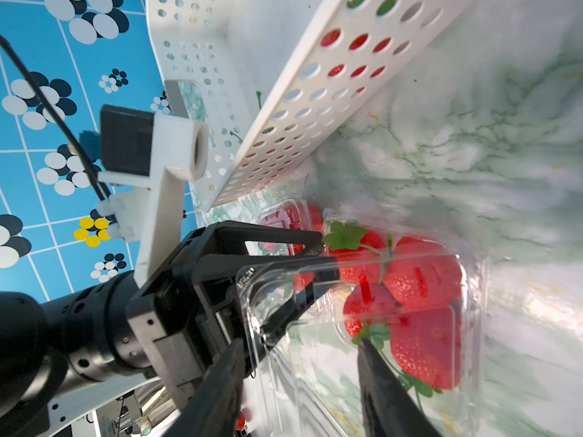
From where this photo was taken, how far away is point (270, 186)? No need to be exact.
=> ~26 cm
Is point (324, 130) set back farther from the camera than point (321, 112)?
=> yes
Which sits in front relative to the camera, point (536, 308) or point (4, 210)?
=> point (536, 308)
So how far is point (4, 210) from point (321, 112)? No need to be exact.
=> ~74 cm
